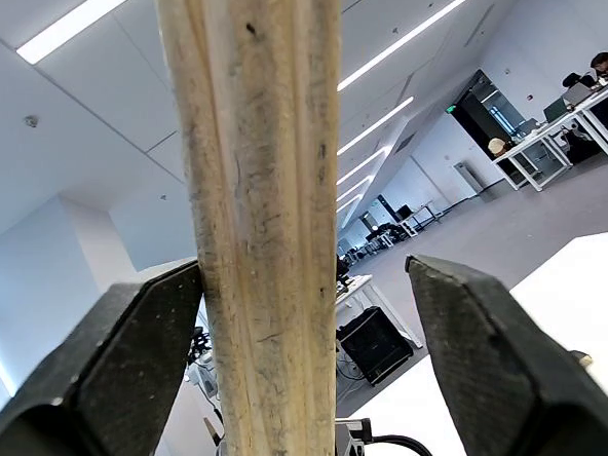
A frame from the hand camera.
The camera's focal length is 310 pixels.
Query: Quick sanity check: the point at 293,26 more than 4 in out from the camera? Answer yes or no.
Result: no
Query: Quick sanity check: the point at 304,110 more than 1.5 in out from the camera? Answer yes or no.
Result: yes
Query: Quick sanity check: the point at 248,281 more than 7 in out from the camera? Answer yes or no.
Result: no
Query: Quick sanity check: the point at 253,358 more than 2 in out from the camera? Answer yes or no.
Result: yes
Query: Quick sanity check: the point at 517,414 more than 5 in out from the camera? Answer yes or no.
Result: no
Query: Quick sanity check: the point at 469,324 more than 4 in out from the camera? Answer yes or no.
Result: no
